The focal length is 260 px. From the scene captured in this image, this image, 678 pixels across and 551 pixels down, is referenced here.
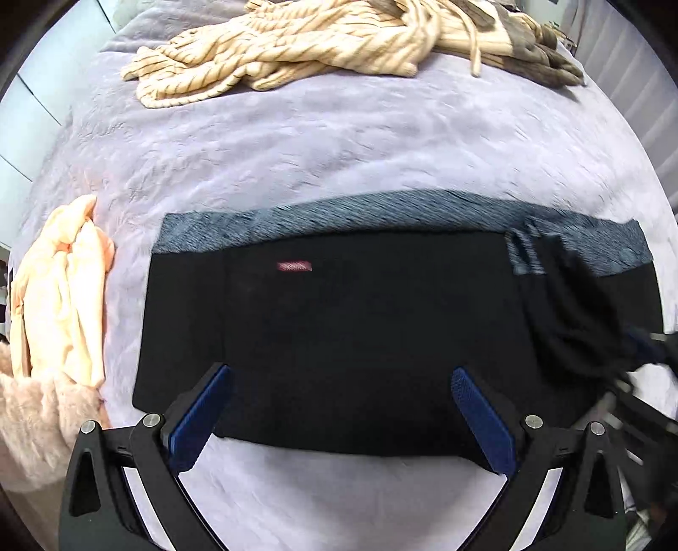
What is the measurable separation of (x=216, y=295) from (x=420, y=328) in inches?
6.46

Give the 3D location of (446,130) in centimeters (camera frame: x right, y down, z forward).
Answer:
(11.4, -16.5, 22.9)

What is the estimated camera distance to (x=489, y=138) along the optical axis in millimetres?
224

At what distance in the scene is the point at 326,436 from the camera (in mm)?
170

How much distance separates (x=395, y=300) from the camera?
0.191 metres

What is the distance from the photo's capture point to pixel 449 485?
0.492 feet

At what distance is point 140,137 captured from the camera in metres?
0.266

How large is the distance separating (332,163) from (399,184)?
6.5 cm

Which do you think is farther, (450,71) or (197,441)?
(450,71)

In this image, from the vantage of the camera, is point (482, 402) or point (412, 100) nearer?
point (482, 402)

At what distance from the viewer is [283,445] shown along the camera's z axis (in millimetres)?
170

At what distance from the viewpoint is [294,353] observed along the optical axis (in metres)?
0.187

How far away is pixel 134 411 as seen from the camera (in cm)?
17.8

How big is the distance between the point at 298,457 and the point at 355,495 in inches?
2.19

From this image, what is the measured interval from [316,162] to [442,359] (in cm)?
20.0

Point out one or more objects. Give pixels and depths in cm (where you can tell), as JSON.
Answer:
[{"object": "lilac cover", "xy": [339, 140], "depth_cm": 23.2}, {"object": "small red label", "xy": [294, 266], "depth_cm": 20.2}, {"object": "cream striped garment", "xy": [296, 46]}, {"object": "black pants", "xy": [360, 339], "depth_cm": 18.6}, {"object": "peach garment", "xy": [63, 296]}]

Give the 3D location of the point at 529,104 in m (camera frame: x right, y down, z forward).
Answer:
(0.295, -0.278, 0.251)

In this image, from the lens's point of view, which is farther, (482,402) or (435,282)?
(435,282)
